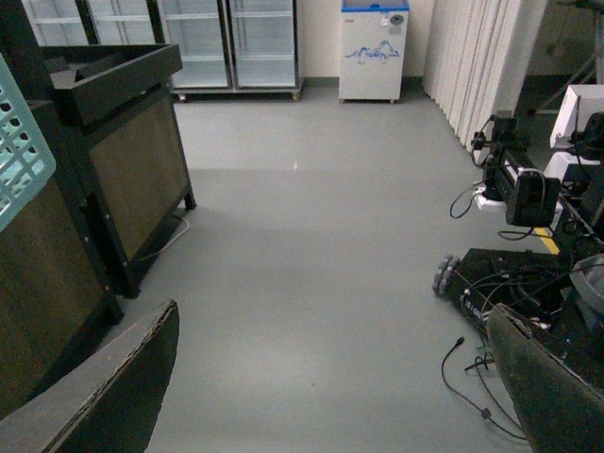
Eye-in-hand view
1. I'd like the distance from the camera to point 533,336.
8.4 centimeters
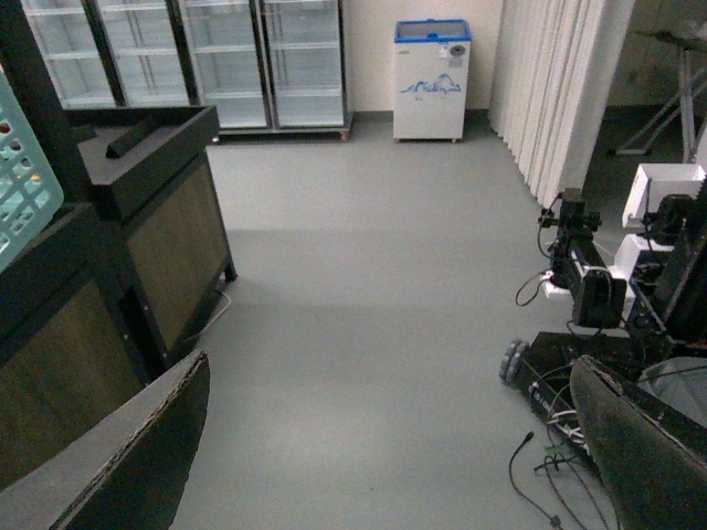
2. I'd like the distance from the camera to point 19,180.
46.6 centimeters
